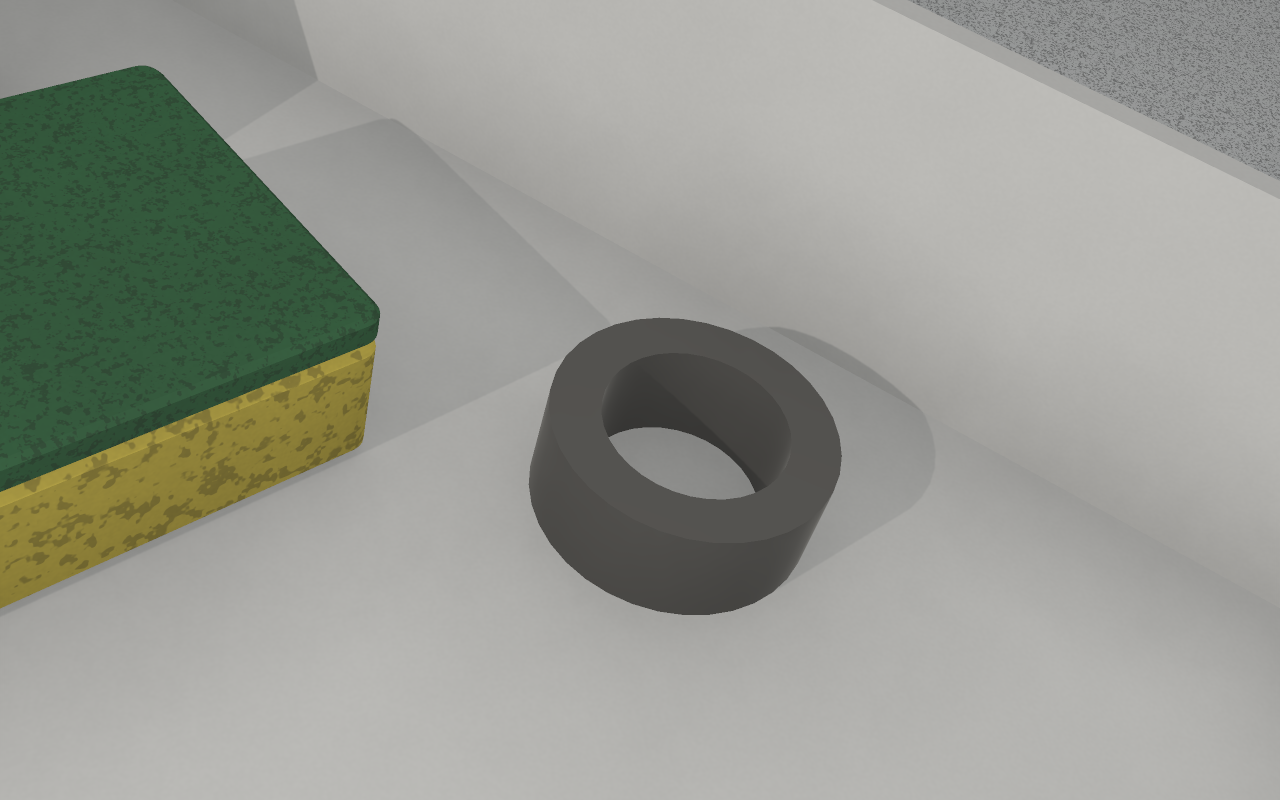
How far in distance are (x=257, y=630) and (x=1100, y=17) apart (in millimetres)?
1996

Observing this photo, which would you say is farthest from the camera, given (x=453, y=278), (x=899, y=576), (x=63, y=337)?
(x=453, y=278)

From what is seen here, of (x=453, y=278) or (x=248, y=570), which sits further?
(x=453, y=278)

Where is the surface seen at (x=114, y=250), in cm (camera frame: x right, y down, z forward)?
(-7.8, -2.2, 21.5)

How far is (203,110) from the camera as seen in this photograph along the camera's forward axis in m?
0.292

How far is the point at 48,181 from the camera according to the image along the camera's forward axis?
0.222m

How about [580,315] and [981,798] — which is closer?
[981,798]

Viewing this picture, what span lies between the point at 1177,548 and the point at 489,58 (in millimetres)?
160

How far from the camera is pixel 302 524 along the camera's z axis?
0.747 ft

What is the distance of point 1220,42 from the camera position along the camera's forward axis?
2.028 meters

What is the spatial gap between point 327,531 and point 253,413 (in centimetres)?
2.5

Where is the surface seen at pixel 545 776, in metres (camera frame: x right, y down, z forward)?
(-0.014, 0.054, 0.207)

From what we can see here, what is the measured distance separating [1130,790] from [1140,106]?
5.816 feet

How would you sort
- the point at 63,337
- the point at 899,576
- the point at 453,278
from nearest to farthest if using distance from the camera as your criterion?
the point at 63,337 < the point at 899,576 < the point at 453,278

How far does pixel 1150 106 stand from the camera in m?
1.857

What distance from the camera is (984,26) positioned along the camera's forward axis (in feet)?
6.248

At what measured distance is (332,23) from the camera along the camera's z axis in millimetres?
296

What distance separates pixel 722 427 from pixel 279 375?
0.267ft

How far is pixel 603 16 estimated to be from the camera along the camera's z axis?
10.36 inches

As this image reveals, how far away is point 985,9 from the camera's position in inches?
76.29

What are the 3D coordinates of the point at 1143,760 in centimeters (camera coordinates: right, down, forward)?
(8.1, 5.8, 23.3)

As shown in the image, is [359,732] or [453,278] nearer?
[359,732]

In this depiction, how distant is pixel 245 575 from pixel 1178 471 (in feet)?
0.529
